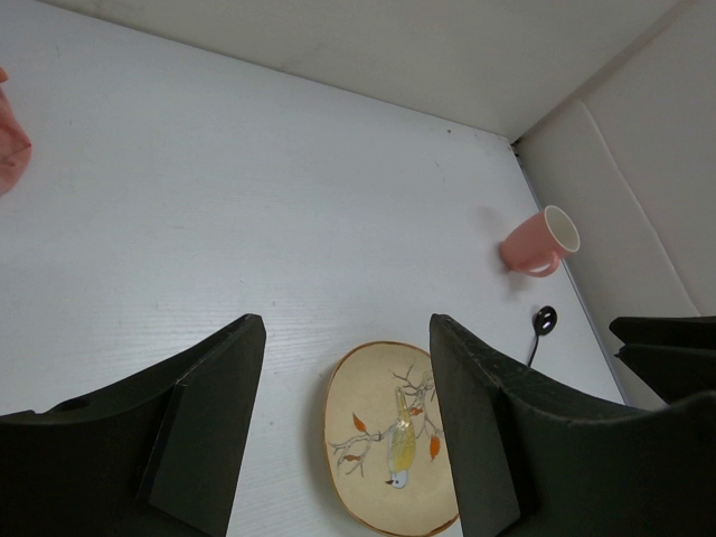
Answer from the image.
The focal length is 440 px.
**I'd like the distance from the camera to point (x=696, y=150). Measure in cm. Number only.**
71.5

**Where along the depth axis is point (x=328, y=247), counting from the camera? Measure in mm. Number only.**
537

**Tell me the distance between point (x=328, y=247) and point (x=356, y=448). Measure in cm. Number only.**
23.2

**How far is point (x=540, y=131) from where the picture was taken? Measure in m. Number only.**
0.949

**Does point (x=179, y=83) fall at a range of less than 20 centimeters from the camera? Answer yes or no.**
no

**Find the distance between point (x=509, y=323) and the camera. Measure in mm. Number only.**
671

